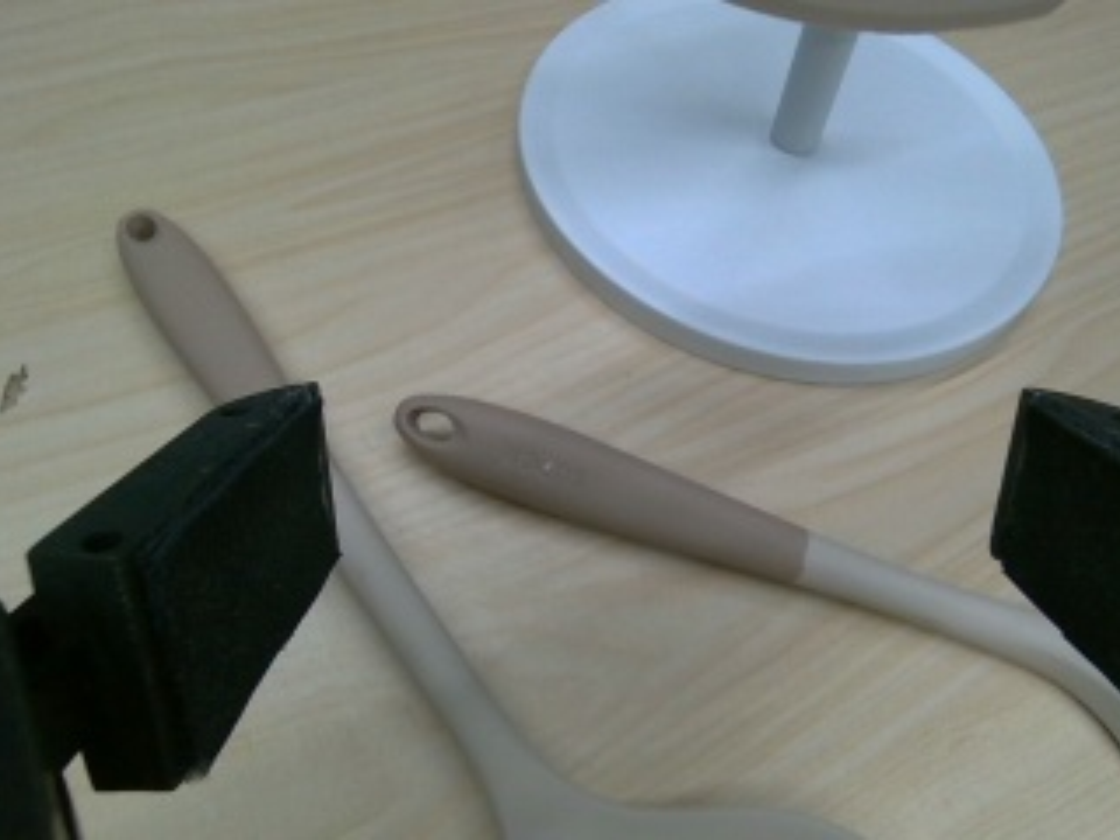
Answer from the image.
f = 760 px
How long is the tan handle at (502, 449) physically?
I'd say 11.6cm.
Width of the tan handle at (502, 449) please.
About 2.1cm, judging by the image.
